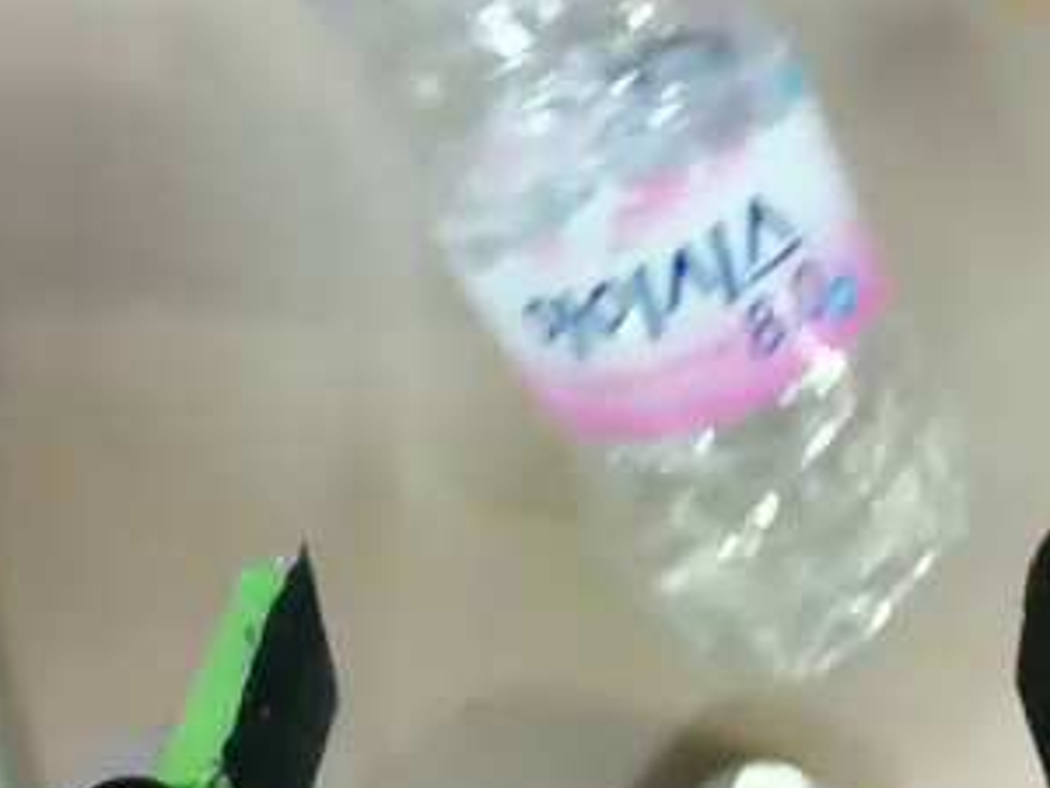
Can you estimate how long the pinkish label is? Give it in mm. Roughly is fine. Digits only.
44
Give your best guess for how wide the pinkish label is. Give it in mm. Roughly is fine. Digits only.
30
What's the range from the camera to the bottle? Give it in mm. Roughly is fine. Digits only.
140
